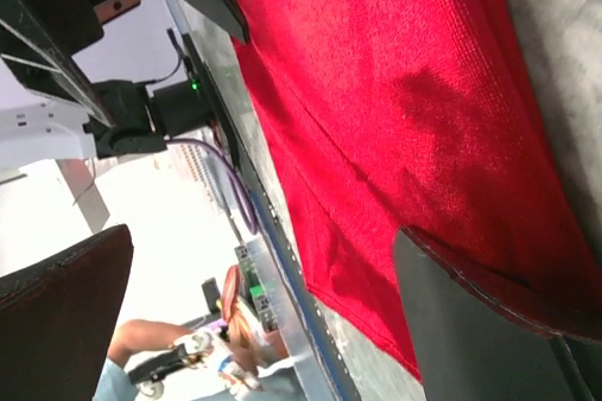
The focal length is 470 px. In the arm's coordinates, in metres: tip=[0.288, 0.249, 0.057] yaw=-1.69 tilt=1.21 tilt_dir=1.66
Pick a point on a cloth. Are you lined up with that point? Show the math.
Cloth: at (382, 64)
Going straight down, the gripper lands at: (379, 195)
Gap right in the picture ≈ -0.015 m
Gap up in the picture ≈ 0.049 m
Picture right, in the arm's axes = (cos(yaw), sin(yaw)) = (cos(-1.69), sin(-1.69)) = (-0.119, -0.993)
Picture up, in the arm's axes = (-sin(yaw), cos(yaw)) = (0.993, -0.119)
Move = gap right · picture right + gap up · picture up = -0.015 · (-0.119, -0.993) + 0.049 · (0.993, -0.119) = (0.050, 0.009) m
Goal = tip + move = (0.288, 0.249) + (0.050, 0.009) = (0.338, 0.258) m
Length of the move = √(0.050² + 0.009²) = 0.051 m
Lined up (within 0.02 m)? 0.051 ≥ 0.02, so no
